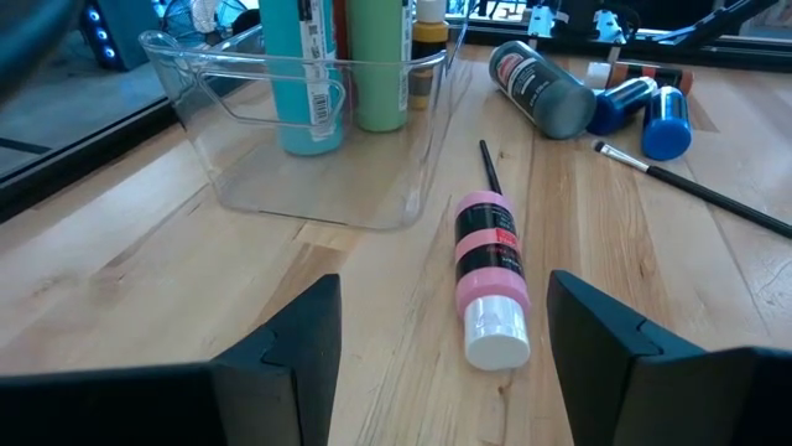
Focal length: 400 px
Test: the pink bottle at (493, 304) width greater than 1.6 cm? Yes
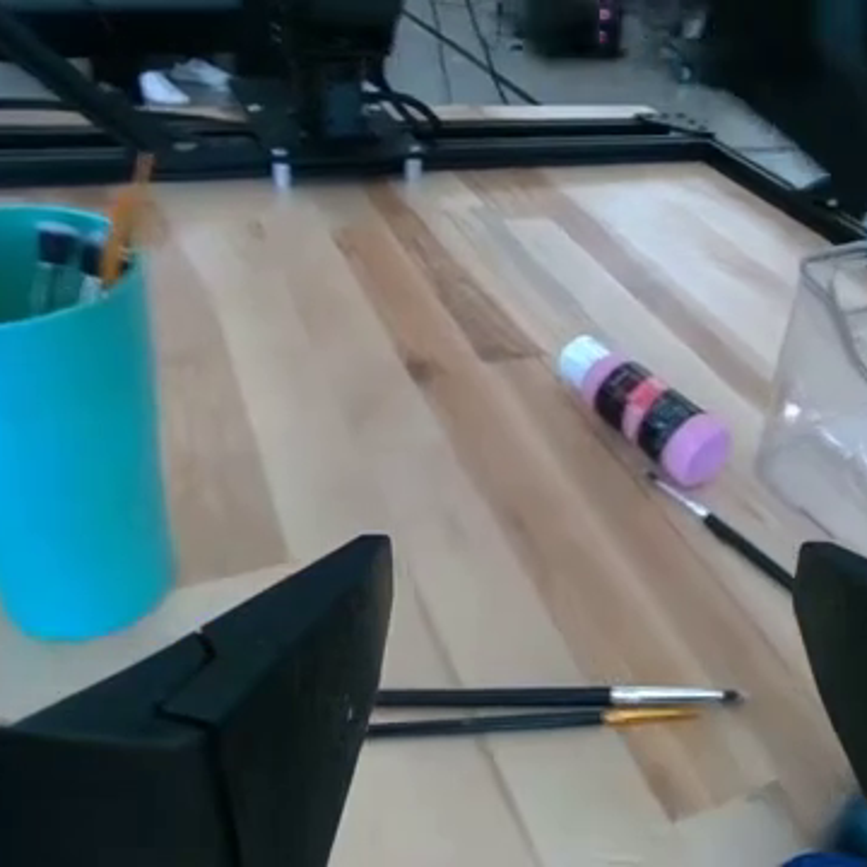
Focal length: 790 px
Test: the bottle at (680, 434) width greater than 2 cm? Yes
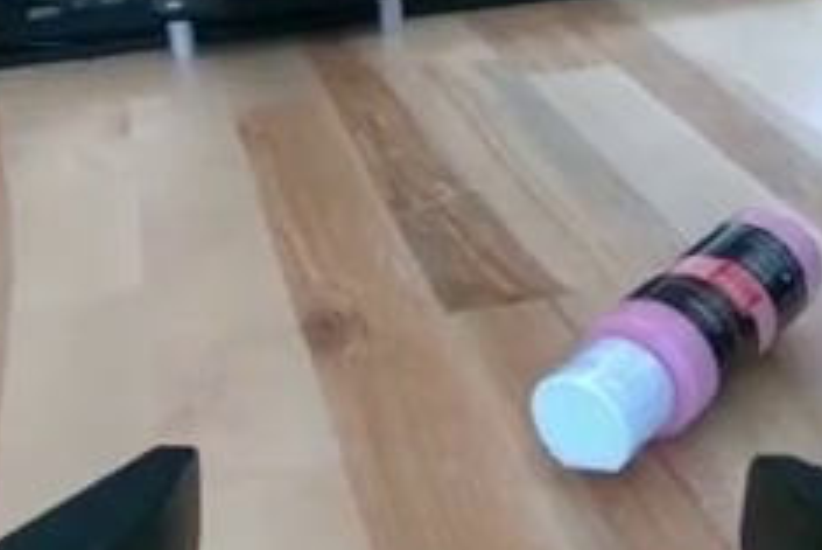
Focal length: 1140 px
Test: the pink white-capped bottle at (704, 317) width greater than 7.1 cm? No
